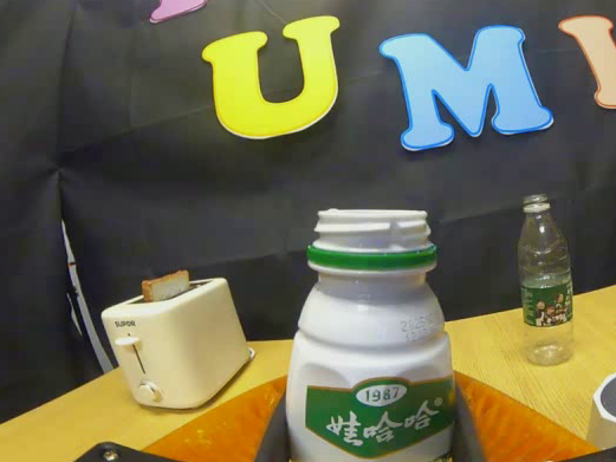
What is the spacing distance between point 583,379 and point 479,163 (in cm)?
57.1

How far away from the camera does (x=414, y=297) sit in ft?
0.34

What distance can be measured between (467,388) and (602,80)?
96.1 cm

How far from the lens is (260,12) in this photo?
0.81 m

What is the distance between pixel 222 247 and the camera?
33.00 inches

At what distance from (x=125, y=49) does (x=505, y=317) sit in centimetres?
113.3

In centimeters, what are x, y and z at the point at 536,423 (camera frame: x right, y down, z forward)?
(6.3, 6.6, 8.5)

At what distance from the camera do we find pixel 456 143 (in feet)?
2.46

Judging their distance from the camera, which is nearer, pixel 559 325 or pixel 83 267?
pixel 559 325

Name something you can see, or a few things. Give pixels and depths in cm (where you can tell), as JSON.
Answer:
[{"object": "clear water bottle", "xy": [544, 281]}, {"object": "toaster", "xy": [176, 342], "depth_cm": 42.5}, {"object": "orange coaster", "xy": [520, 435], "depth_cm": 8.1}]

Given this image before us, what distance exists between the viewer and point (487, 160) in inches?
29.09

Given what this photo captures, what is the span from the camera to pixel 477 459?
0.07 metres

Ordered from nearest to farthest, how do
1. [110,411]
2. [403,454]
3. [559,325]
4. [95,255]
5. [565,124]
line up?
[403,454]
[559,325]
[110,411]
[565,124]
[95,255]

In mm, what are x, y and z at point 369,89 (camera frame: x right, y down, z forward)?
(122, -350, 774)

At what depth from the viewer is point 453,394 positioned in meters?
0.11

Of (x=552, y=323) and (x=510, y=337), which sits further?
(x=510, y=337)

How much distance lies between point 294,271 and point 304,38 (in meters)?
0.60

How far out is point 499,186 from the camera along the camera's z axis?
73.8cm
